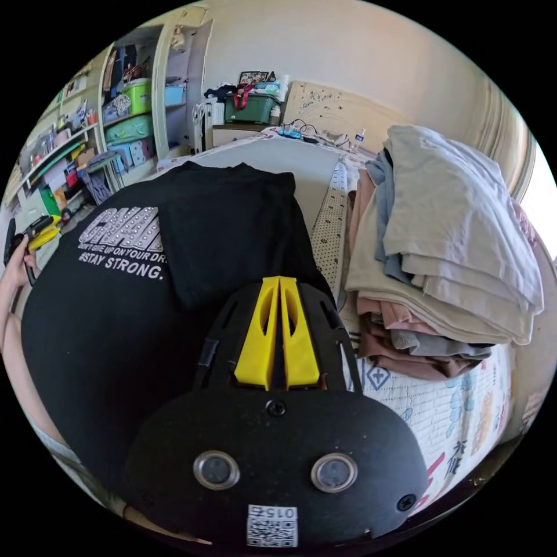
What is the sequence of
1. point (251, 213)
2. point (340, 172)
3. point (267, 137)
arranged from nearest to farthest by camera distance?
point (251, 213), point (340, 172), point (267, 137)

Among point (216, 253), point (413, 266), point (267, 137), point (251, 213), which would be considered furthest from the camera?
point (267, 137)

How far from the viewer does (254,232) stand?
0.927 ft

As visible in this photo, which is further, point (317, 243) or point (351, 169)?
point (351, 169)

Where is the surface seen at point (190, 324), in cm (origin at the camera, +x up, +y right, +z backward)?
(-4.7, -10.9, -17.9)

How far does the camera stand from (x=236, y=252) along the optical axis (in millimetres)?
250

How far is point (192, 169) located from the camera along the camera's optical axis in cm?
45.4

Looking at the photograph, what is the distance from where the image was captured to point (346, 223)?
1.272 feet

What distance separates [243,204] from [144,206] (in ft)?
0.837

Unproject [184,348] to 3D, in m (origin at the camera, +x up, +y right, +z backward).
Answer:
(-0.073, -0.110, -0.162)

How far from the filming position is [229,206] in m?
0.322

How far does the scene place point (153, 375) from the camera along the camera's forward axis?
13.5 centimetres

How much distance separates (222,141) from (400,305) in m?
2.374

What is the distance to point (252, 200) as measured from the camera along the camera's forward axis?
0.344 m

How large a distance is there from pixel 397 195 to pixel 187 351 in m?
0.389

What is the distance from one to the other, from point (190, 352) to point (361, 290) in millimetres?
248

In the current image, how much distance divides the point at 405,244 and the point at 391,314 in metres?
0.097

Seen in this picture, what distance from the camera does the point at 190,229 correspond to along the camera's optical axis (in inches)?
10.40

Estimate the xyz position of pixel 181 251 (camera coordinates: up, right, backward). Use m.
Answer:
(0.053, -0.158, -0.232)

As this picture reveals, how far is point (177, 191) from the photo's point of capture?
34.6 cm

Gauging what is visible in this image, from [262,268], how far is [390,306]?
0.630ft

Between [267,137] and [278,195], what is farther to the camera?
[267,137]

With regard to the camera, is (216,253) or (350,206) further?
(350,206)
